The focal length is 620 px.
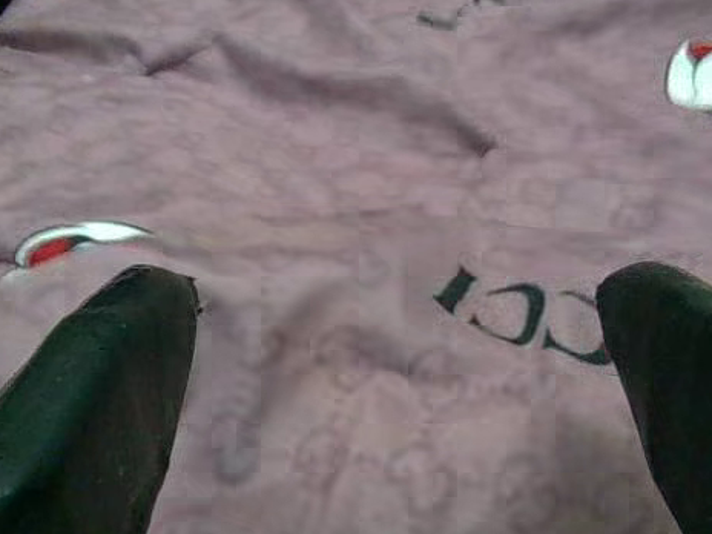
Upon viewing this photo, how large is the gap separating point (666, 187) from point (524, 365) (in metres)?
0.14

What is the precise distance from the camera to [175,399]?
0.10 m

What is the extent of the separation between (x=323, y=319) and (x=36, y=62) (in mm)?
296

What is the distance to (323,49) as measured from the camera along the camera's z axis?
0.33m

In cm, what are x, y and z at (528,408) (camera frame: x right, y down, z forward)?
(4.0, 3.3, 14.6)

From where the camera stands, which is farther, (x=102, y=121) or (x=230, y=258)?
(x=102, y=121)

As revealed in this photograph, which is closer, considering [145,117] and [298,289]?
[298,289]

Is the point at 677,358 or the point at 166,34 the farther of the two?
the point at 166,34

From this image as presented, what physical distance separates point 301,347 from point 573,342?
6.8 centimetres

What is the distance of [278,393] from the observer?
0.15 metres

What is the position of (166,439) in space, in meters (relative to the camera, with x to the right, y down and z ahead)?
(-0.027, 0.025, 0.091)

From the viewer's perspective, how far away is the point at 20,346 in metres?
0.14

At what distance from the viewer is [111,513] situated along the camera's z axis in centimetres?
6.9

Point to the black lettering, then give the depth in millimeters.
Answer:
(533,316), 165 millimeters

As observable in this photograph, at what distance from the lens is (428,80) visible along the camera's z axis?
0.989ft

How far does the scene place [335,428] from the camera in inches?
5.81

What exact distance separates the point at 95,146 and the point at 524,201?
0.20 metres

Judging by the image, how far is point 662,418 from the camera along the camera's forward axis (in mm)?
85
